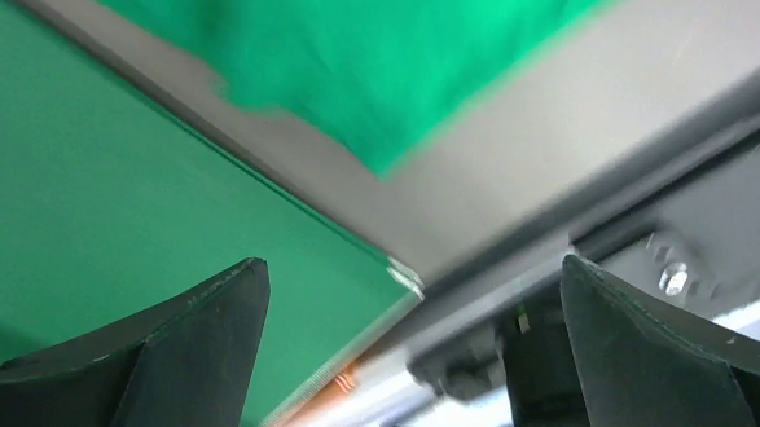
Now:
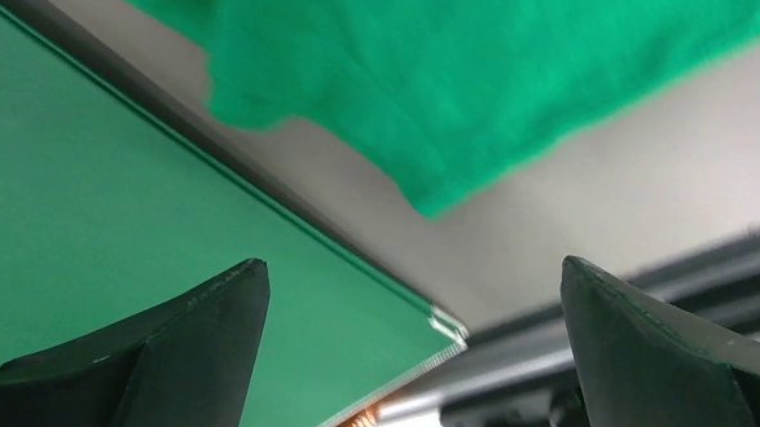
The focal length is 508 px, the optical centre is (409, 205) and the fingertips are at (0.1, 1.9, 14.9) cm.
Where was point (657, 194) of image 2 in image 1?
[539, 142]
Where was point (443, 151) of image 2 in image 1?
[382, 124]
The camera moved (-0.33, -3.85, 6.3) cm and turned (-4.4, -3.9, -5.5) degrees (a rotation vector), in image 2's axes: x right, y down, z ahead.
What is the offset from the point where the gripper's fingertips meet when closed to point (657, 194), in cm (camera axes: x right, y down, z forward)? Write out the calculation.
Same point in image 1: (539, 142)
Lens distortion: small
Without the rotation = (539, 142) rotated by (4.4, 3.9, 5.5) degrees = (586, 115)
Parallax in y = 115 - 194 = -79 px
Pixels from centre = 115 - 205 = -90 px
Depth = (focal length · move down - pixels from centre · move ahead) / parallax = (508 · (-3.85) - (-90) · 6.3) / (-79) = (-1955.8 - (-567)) / (-79) = -1388.8 / (-79) = 17.6 cm
Right of the camera = (x - centre x) · depth / focal length = (657 - 409) · 17.6 / 508 = 8.6 cm
Down from the camera = (y - centre y) · depth / focal length = (194 - 205) · 17.6 / 508 = -0.4 cm
Offset = (right, down, depth) - fingertips = (8.6, -0.4, 17.6) - (0.1, 1.9, 14.9) = (8.5, -2.3, 2.7) cm
Would closing now pinch that exact spot? no
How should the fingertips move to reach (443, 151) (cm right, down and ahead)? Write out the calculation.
Same point in image 1: (382, 124)
Lens distortion: small
Without the rotation = (382, 124) rotated by (4.4, 3.9, 5.5) degrees = (426, 83)
Parallax in y = 83 - 151 = -68 px
Pixels from centre = 83 - 205 = -122 px
Depth = (focal length · move down - pixels from centre · move ahead) / parallax = (508 · (-3.85) - (-122) · 6.3) / (-68) = (-1955.8 - (-768.6)) / (-68) = -1187.2 / (-68) = 17.5 cm
Right of the camera = (x - centre x) · depth / focal length = (443 - 409) · 17.5 / 508 = 1.2 cm
Down from the camera = (y - centre y) · depth / focal length = (151 - 205) · 17.5 / 508 = -1.9 cm
Offset = (right, down, depth) - fingertips = (1.2, -1.9, 17.5) - (0.1, 1.9, 14.9) = (1.1, -3.8, 2.6) cm
Would closing now pinch that exact spot? no
